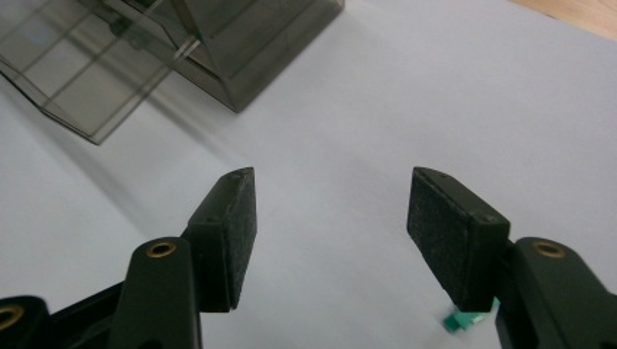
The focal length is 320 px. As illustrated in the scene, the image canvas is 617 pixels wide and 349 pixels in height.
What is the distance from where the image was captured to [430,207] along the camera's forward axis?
0.089 meters

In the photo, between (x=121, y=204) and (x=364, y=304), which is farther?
(x=121, y=204)

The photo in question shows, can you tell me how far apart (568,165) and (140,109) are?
302 mm

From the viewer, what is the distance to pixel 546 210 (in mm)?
187

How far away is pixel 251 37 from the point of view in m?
0.198

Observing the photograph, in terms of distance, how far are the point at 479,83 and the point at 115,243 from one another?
0.273m

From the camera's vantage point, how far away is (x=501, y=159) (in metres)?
0.202

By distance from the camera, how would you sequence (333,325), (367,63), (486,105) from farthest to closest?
(367,63) > (486,105) > (333,325)

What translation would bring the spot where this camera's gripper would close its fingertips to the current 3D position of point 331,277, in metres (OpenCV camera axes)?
(0.005, 0.053, 0.071)

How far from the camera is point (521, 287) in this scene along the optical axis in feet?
0.201

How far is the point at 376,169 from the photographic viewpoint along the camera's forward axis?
207 millimetres

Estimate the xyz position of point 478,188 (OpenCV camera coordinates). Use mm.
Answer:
(106, 9, 196)

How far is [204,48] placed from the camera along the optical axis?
17.8 cm

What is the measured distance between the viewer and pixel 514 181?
0.643ft

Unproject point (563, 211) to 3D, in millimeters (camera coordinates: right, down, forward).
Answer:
(151, 22, 186)

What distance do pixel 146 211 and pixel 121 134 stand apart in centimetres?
7.1

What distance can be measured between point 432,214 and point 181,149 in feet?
0.626

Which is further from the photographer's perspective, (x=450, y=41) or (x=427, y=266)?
(x=450, y=41)

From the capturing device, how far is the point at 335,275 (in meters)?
0.183

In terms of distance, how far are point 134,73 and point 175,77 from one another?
0.107m

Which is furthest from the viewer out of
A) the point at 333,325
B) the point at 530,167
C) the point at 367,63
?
the point at 367,63

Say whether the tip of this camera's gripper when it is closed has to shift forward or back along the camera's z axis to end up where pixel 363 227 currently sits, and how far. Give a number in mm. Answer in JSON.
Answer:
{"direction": "forward", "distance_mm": 80}

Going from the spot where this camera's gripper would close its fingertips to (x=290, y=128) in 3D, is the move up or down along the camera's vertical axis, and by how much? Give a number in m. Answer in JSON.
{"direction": "up", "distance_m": 0.039}

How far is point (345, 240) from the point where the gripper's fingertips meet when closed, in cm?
8.6

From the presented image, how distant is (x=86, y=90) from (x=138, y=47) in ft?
0.102

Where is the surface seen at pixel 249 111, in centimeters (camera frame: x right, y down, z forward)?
(-4.3, -4.7, 23.5)
